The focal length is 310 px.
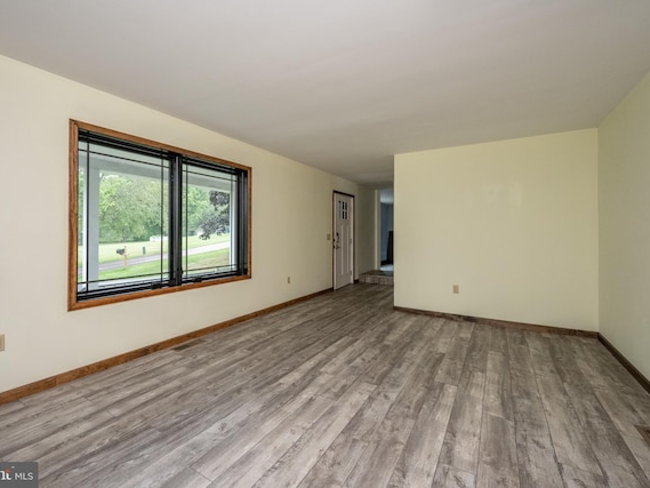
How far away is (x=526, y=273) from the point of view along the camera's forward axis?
3878 millimetres

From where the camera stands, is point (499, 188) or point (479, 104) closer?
point (479, 104)

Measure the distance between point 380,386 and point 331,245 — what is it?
4.05 meters

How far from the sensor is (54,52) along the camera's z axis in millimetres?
2047

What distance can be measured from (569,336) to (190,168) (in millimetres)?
4773

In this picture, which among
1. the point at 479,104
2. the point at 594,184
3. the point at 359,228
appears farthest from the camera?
the point at 359,228

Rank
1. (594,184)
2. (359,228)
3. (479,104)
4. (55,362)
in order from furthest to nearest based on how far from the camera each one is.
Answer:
(359,228)
(594,184)
(479,104)
(55,362)

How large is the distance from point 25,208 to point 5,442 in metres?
1.52

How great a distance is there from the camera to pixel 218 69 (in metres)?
2.23

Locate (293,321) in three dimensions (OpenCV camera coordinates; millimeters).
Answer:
(-428, 1040, 4109)

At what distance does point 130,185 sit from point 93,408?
1913 mm

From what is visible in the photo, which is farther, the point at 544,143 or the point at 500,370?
the point at 544,143

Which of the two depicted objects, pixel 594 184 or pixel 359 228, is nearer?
pixel 594 184

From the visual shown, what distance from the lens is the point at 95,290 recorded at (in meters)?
2.69

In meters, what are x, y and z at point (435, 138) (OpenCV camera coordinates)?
(1.40, -1.33, 3.89)

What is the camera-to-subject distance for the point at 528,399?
220cm

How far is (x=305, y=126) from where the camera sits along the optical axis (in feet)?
11.2

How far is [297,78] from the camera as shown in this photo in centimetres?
234

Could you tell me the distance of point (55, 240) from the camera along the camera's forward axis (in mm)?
2393

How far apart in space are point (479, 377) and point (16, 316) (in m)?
3.56

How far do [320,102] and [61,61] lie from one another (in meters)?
1.92

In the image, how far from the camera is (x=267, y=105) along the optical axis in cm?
286

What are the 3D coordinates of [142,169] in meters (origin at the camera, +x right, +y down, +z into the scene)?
(-1.81, -0.74, 3.04)
